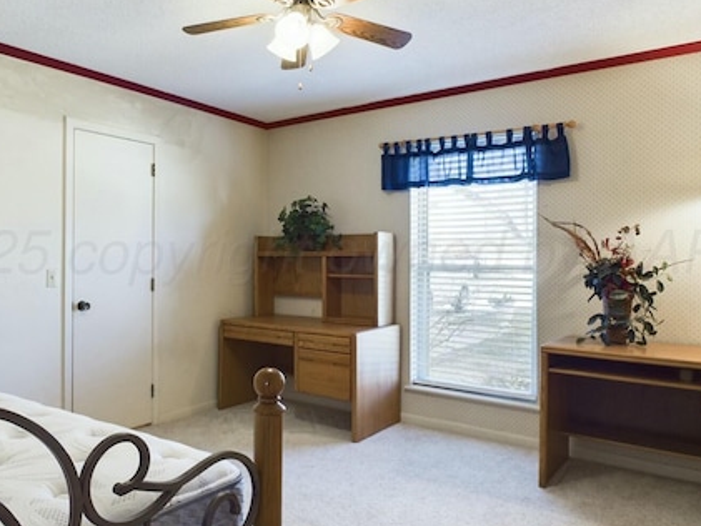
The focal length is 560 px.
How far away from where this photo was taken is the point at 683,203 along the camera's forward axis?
11.1 ft

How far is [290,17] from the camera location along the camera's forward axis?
87.1 inches

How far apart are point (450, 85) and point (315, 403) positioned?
270cm

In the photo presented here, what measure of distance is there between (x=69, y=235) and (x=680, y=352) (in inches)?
139

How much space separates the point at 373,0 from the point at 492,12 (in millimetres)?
606

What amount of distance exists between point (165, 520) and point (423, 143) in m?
3.40

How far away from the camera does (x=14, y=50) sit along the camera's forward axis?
3.06 meters

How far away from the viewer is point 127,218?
148 inches

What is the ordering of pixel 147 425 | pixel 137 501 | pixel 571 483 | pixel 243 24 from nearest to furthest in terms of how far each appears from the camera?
pixel 137 501, pixel 243 24, pixel 571 483, pixel 147 425

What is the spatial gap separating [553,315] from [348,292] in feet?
5.00

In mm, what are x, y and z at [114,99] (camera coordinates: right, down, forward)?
(-1616, -1118, 3663)

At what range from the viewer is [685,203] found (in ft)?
11.0

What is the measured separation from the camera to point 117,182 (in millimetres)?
3681

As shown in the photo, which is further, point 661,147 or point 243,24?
point 661,147

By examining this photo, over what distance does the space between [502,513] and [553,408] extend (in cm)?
72

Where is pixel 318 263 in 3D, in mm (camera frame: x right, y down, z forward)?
(-278, 6, 4683)

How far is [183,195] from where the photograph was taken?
420 centimetres

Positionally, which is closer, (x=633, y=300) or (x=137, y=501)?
(x=137, y=501)

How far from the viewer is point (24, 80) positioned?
123 inches

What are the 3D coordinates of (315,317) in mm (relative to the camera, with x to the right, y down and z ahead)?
(-305, 450, 4666)

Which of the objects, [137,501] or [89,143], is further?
[89,143]

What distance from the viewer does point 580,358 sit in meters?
3.17

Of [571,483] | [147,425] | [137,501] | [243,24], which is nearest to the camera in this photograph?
[137,501]
